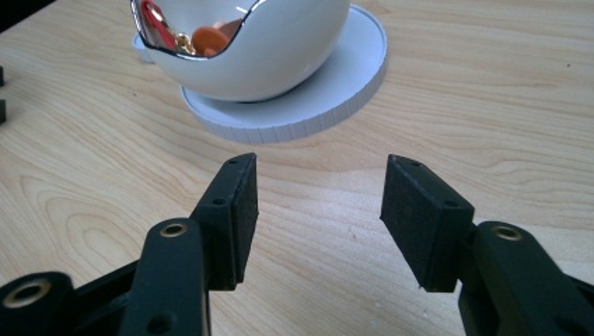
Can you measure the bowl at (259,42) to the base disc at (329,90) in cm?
Around 7.0 cm
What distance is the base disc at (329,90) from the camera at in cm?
Around 20.7 cm
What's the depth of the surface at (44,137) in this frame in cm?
Around 26.4 cm
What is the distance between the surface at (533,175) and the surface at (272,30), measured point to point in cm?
Around 15.5 cm
